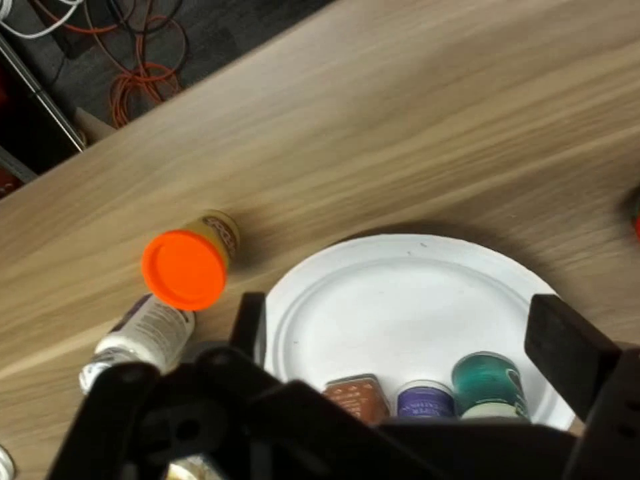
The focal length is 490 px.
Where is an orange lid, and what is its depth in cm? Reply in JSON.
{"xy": [184, 271], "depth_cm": 28.9}
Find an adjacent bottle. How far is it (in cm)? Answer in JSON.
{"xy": [148, 337], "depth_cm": 31.5}
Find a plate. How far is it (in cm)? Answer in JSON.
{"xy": [397, 302], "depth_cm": 32.7}
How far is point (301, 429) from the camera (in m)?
0.085
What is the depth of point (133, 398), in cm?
9.9
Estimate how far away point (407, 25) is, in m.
0.257
